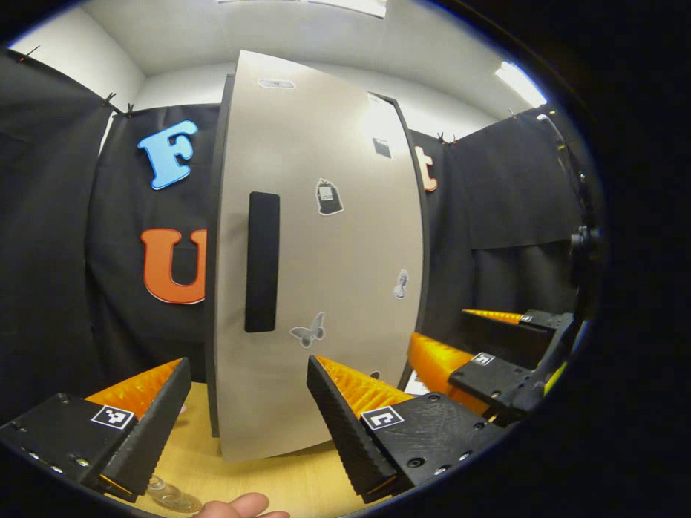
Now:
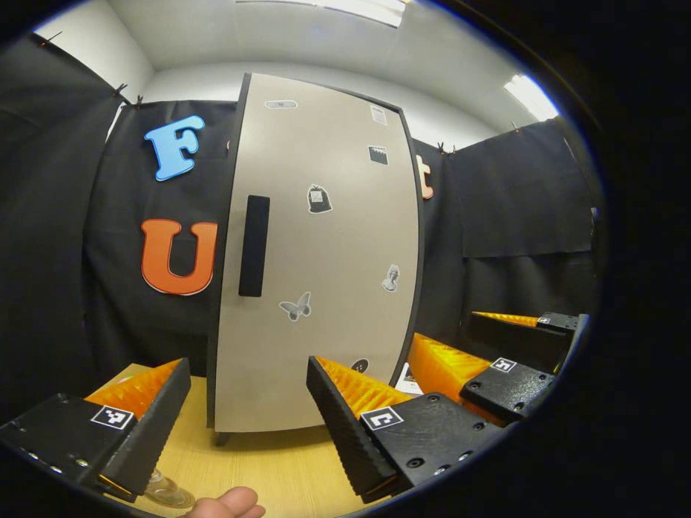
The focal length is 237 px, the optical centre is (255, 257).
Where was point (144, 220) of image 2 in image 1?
[143, 230]
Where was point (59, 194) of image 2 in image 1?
[56, 209]
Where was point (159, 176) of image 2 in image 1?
[155, 185]
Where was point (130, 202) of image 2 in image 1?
[128, 213]
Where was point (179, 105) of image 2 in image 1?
[170, 111]
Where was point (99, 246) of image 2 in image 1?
[100, 258]
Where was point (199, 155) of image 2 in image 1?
[194, 161]
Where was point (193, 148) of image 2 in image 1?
[187, 153]
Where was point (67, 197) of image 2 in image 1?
[64, 212]
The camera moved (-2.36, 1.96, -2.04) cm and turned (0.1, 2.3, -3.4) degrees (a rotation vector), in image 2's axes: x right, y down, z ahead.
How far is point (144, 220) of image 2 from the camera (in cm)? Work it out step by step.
Same point in image 1: (143, 230)
Lens distortion: too large to triangulate
Depth by eye: about 80.8 cm
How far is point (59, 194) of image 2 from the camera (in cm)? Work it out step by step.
Same point in image 1: (56, 209)
Lens distortion: too large to triangulate
Depth by eye: about 59.8 cm
